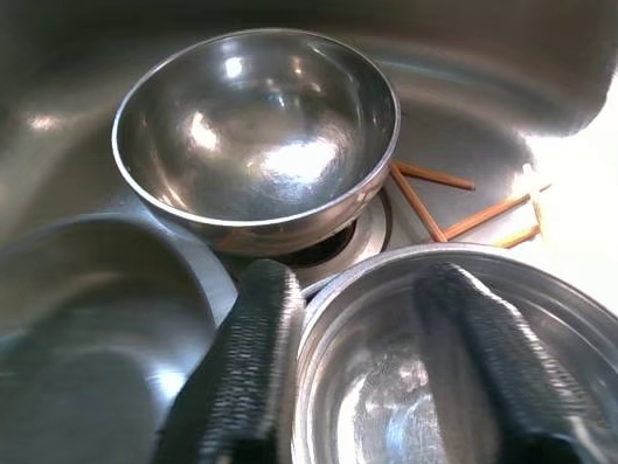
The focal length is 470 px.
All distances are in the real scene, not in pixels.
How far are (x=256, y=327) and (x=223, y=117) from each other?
22.3 cm

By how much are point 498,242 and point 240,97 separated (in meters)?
0.168

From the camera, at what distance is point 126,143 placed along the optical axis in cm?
24.9

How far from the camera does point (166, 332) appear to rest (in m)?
0.223

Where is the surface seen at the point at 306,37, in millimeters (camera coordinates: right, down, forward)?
(-1, -110, 269)

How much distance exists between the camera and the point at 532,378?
0.200ft

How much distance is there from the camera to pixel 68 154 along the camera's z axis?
0.961ft

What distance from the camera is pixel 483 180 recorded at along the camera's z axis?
288mm

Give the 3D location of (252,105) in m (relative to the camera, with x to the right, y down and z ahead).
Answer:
(-0.033, -0.073, 0.276)

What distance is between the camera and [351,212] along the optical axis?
0.734ft

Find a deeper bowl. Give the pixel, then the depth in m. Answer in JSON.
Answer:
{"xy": [257, 136], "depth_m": 0.276}

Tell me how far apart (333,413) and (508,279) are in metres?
0.090

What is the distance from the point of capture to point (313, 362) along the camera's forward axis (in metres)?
0.178

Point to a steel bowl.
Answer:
(408,429)

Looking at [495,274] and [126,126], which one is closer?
[495,274]

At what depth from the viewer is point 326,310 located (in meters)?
0.186

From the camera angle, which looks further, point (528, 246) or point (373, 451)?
point (528, 246)

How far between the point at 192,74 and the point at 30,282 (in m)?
0.140

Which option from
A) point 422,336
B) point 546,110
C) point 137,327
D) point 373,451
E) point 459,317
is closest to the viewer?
point 459,317
